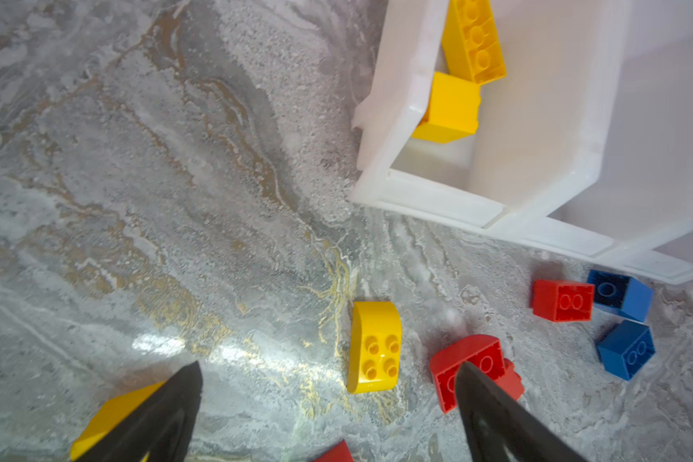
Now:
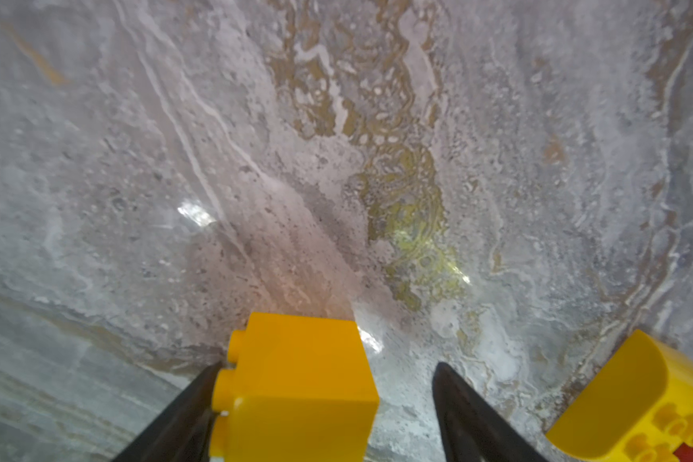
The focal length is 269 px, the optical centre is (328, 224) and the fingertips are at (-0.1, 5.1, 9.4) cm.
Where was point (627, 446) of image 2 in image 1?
[364, 370]
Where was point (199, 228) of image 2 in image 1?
[56, 368]
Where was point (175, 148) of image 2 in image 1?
[28, 335]
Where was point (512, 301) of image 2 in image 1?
[267, 322]
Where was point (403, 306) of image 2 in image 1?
[201, 354]
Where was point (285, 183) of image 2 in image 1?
[97, 324]
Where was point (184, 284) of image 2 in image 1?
[58, 403]
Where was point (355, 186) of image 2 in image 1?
[137, 307]
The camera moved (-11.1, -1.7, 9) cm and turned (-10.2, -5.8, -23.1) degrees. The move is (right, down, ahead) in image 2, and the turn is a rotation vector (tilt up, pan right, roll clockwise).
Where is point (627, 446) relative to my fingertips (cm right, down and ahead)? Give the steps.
Match in image 1: (364, 370)
Lens distortion: small
Corrected for the turn = (364, 370) rotated by (10.2, 5.8, 23.1) degrees = (340, 322)
Shift in x = 340 - 627 = -287 px
Pixels from centre = 340 - 328 = 12 px
Depth = (focal length * move right - pixels from centre * move ahead) / shift = (269 * (-11.1) - 12 * 9) / (-287) = (-2985.9 - 108) / (-287) = -3093.9 / (-287) = 10.8 cm
Right of the camera: about 12.1 cm
Down from the camera: about 8.4 cm
Offset = (right, down, depth) - fingertips = (12.1, 8.4, 10.8) - (-0.1, 5.1, 9.4) = (12.2, 3.3, 1.4) cm
If I closed now, would that point be between the fingertips? no
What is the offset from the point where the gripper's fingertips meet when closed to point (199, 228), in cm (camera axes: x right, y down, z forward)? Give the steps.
Match in image 1: (56, 368)
Lens distortion: small
Corrected for the turn = (56, 368) rotated by (10.2, 5.8, 23.1) degrees = (94, 207)
Shift in x = 94 - 199 = -105 px
Pixels from centre = 94 - 328 = -234 px
Depth = (focal length * move right - pixels from centre * move ahead) / shift = (269 * (-11.1) - (-234) * 9) / (-105) = (-2985.9 - (-2106)) / (-105) = -879.9 / (-105) = 8.4 cm
Right of the camera = (x - centre x) * depth / focal length = (199 - 328) * 8.4 / 269 = -4.0 cm
Down from the camera = (y - centre y) * depth / focal length = (228 - 224) * 8.4 / 269 = 0.1 cm
Offset = (right, down, depth) - fingertips = (-4.0, 0.1, 8.4) - (-0.1, 5.1, 9.4) = (-3.9, -5.0, -1.0) cm
If I closed now, would that point be between the fingertips? no
